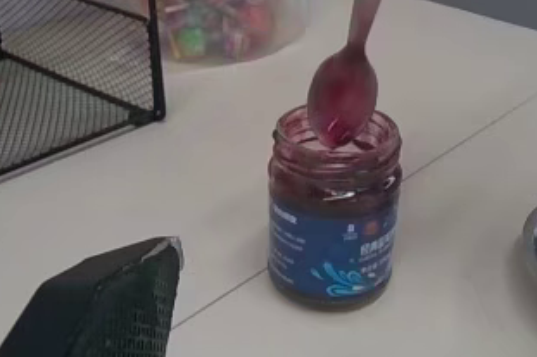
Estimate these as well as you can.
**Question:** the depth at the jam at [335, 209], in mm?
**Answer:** 272 mm

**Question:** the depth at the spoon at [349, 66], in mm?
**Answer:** 268 mm

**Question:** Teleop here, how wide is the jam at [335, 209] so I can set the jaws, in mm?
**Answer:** 53 mm

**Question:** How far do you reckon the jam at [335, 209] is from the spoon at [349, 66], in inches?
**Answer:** 2.2 in

